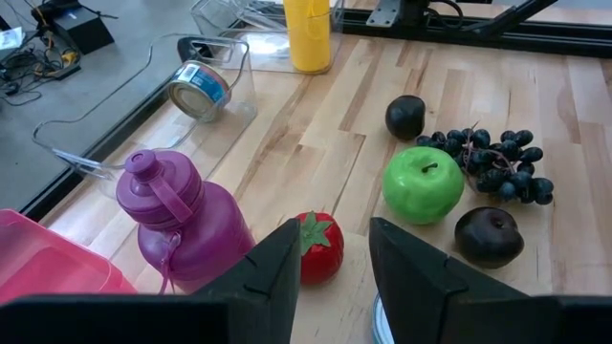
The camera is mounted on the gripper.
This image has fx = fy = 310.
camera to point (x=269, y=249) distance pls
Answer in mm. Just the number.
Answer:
78
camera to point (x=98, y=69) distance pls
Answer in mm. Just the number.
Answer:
2446
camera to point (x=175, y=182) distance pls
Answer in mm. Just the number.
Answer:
178
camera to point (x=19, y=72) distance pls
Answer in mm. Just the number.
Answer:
2514
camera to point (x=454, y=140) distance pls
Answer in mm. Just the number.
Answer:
374
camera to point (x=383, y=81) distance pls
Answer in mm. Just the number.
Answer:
518
